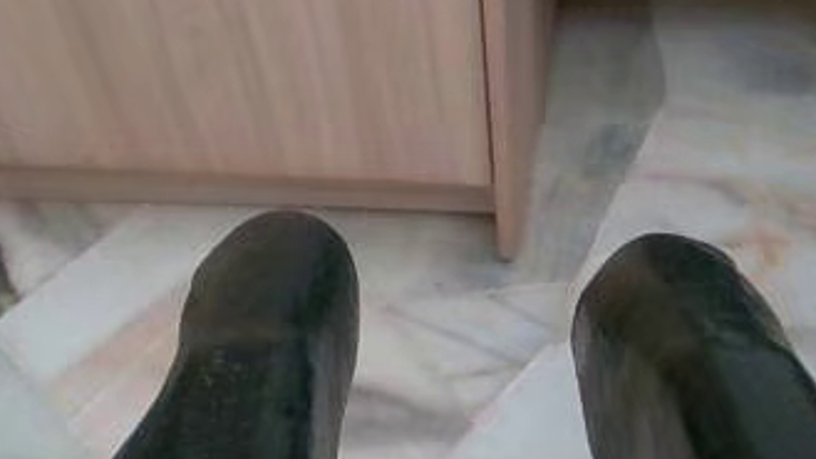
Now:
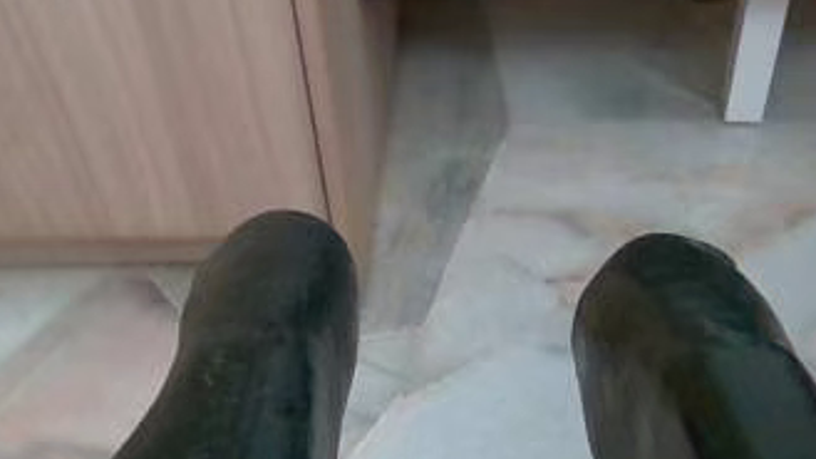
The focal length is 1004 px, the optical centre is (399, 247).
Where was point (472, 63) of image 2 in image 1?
[631, 33]
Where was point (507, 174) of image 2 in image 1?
[663, 142]
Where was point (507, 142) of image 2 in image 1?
[664, 111]
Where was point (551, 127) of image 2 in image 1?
[711, 99]
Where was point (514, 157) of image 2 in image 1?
[671, 125]
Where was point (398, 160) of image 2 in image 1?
[555, 123]
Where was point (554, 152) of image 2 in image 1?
[713, 123]
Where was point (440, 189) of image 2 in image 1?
[596, 153]
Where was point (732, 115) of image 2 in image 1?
out of view
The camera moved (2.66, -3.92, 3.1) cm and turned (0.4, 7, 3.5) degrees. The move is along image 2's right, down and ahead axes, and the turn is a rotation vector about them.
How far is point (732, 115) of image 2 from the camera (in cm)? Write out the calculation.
Match in image 1: out of view, so can't triangulate
Estimated depth ≈ 101.4 cm
